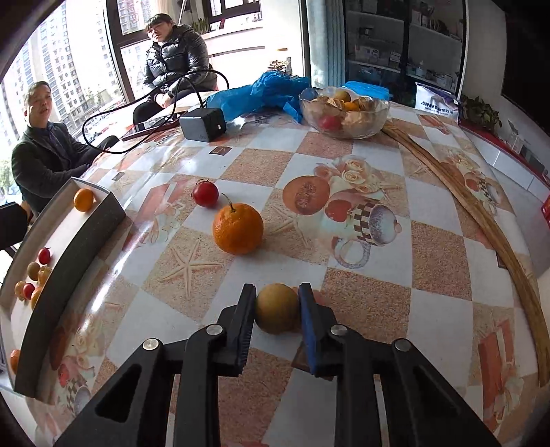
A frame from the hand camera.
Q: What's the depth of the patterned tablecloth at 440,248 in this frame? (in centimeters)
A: Around 13.7 cm.
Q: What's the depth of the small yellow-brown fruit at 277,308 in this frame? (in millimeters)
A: Close to 103 mm.
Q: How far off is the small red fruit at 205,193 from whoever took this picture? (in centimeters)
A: That's 17.3 cm.
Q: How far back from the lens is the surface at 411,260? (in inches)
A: Close to 5.3 in.
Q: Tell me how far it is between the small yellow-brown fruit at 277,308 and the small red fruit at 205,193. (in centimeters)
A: 11.8 cm
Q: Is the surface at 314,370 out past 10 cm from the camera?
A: No
